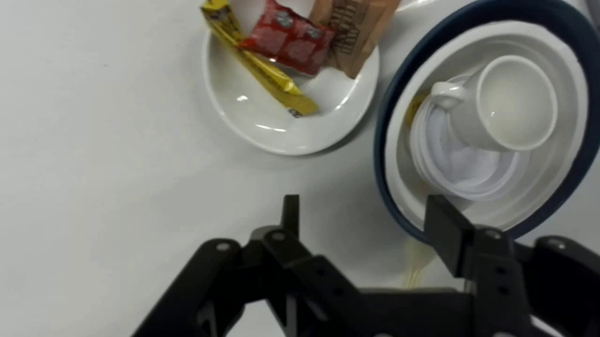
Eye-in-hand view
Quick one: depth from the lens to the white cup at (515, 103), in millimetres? Approx. 194 millimetres.
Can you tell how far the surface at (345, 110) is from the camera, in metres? Approx. 0.260 metres.
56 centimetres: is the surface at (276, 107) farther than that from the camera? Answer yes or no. No.
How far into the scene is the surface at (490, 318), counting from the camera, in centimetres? Approx. 7.6 centimetres.
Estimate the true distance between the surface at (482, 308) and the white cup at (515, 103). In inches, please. Approx. 6.1 inches.
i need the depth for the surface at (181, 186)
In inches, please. Approx. 10.6 inches.
